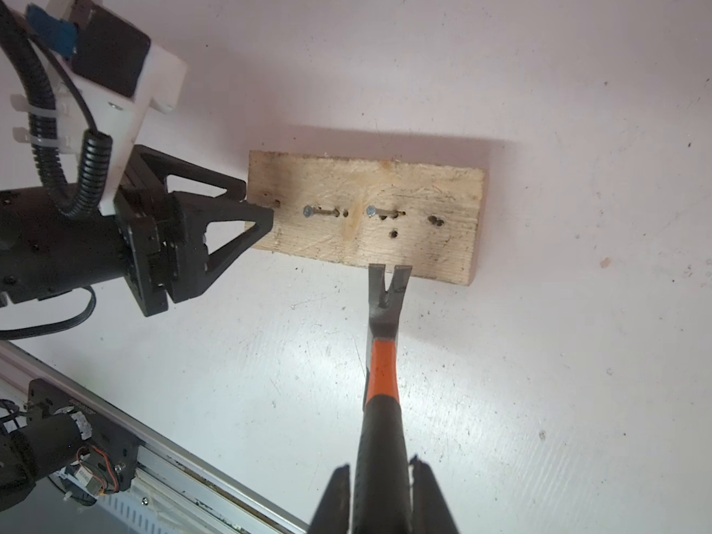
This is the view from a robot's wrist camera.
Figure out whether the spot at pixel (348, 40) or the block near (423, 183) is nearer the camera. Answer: The block near (423, 183) is nearer the lens.
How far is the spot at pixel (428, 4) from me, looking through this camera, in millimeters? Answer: Roughly 297 mm from the viewpoint.
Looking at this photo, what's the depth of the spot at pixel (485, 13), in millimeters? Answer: Looks like 280 mm.
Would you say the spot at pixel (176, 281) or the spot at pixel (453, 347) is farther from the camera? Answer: I'd go with the spot at pixel (453, 347).
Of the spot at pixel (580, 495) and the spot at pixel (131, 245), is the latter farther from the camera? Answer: no
